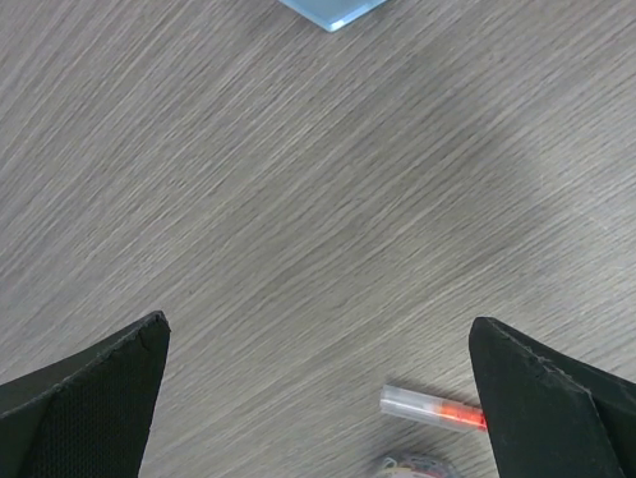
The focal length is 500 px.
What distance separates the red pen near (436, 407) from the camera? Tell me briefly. Depth: 23.5 cm.
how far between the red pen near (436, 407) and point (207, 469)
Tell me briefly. It comes to 15.0 cm.
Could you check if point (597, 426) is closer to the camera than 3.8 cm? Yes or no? No
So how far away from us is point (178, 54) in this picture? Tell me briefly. Point (178, 54) sits about 27.3 cm away.
